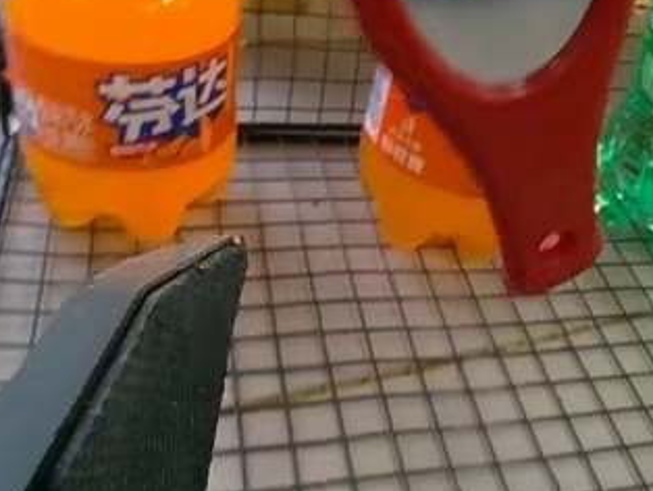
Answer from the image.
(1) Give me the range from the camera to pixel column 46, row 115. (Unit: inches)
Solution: 9.0 in.
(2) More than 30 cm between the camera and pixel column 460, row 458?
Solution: No.
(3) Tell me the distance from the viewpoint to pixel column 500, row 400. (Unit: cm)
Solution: 22.3 cm.
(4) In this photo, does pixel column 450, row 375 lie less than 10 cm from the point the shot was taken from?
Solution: No.
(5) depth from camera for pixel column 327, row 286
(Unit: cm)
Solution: 25.0 cm.
